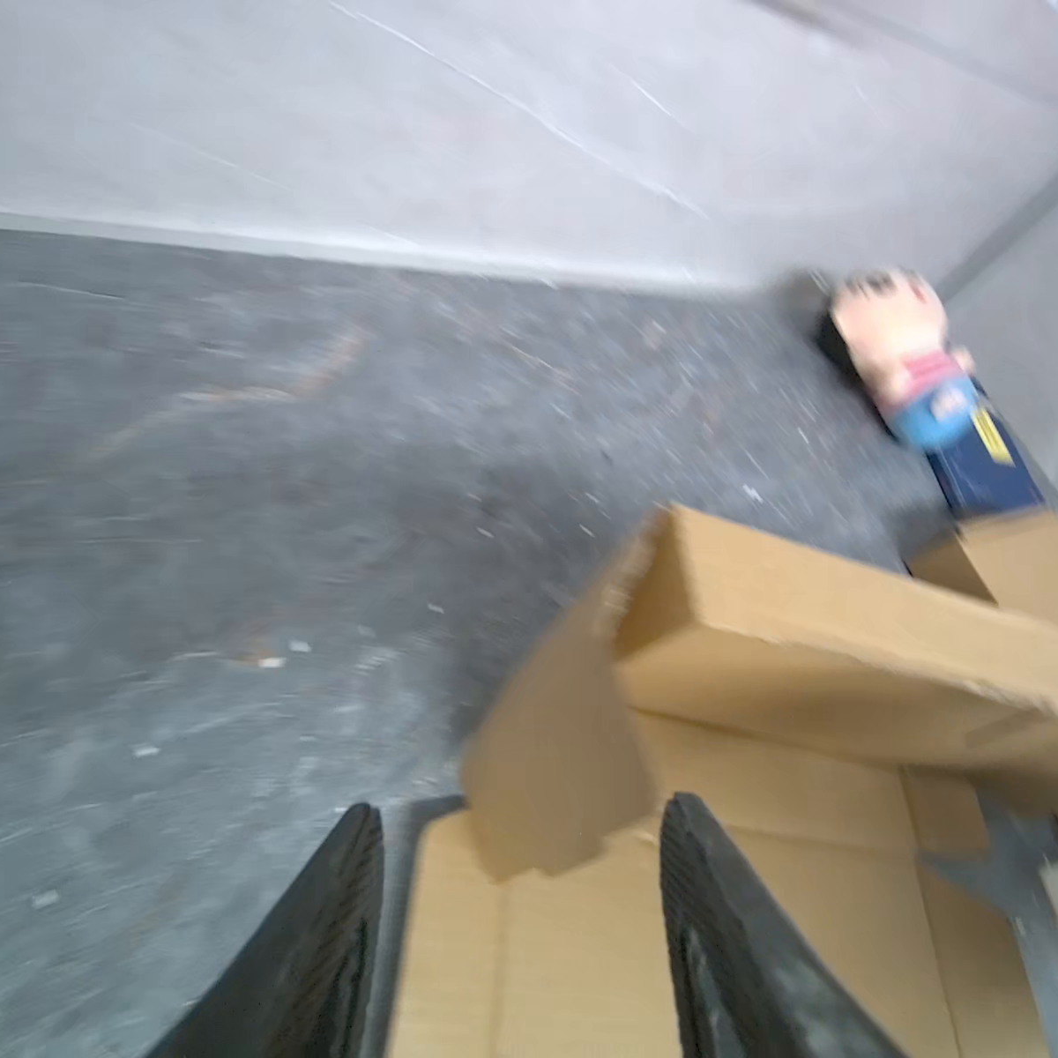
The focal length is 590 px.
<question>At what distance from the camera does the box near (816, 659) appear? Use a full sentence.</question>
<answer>Relative to the camera, the box near (816, 659) sits at a depth of 8.0 in.</answer>
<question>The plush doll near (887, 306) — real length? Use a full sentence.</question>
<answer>Lengthwise, the plush doll near (887, 306) comes in at around 6.7 in.</answer>
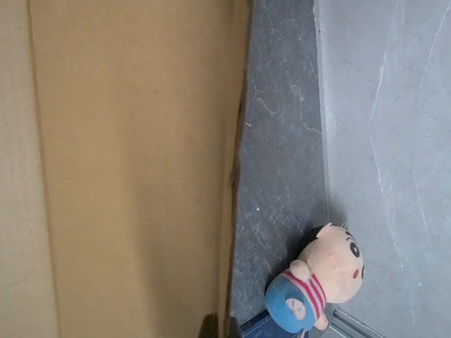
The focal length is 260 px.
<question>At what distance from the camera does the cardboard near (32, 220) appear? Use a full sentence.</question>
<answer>Relative to the camera, the cardboard near (32, 220) sits at a depth of 7.4 in.</answer>
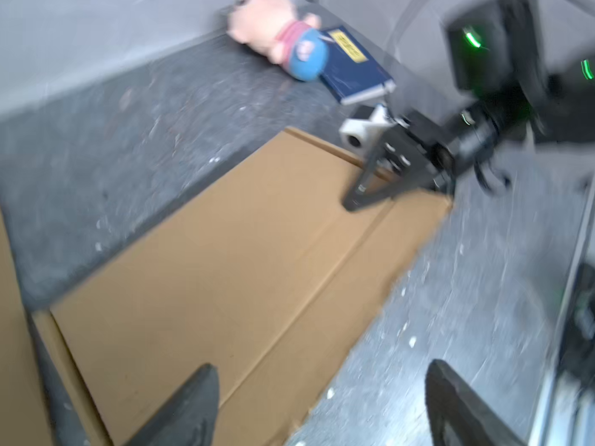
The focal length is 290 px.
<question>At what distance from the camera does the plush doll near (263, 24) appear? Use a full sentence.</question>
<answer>Relative to the camera, the plush doll near (263, 24) sits at a depth of 18.1 in.</answer>
